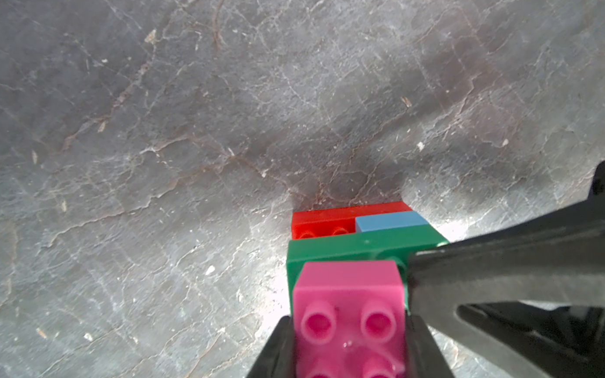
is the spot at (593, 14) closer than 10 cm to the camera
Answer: nope
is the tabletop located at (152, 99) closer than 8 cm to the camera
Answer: nope
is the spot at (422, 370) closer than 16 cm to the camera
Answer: yep
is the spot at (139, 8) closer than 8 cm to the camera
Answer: nope
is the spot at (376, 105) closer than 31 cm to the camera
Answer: yep
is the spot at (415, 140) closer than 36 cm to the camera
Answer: yep
